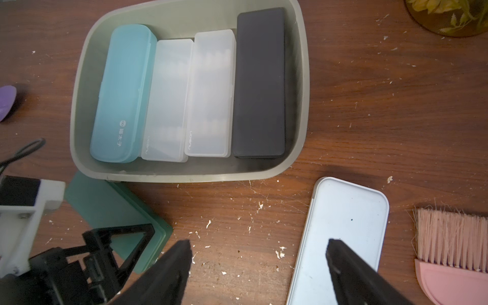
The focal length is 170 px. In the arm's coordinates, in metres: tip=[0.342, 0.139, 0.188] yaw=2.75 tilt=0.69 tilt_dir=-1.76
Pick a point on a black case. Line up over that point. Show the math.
Black case: pixel (258, 124)
Spot straight below the gripper: (268, 213)
Gap right in the image ≈ -0.009 m
Gap up in the image ≈ 0.114 m
Image right, in the arm's axes = (cos(yaw), sin(yaw)) = (cos(2.75), sin(2.75)) = (-0.924, 0.382)
Image up, in the arm's axes = (-sin(yaw), cos(yaw)) = (-0.382, -0.924)
Move = gap right × image right + gap up × image up = -0.009 × (-0.924, 0.382) + 0.114 × (-0.382, -0.924) = (-0.035, -0.109) m
New position = tip + move = (0.342, 0.139) + (-0.035, -0.109) = (0.307, 0.030) m
Distance to move = √((-0.035)² + (-0.109)²) = 0.114 m
Already lined up (within 0.02 m)? 0.114 ≥ 0.02, so no
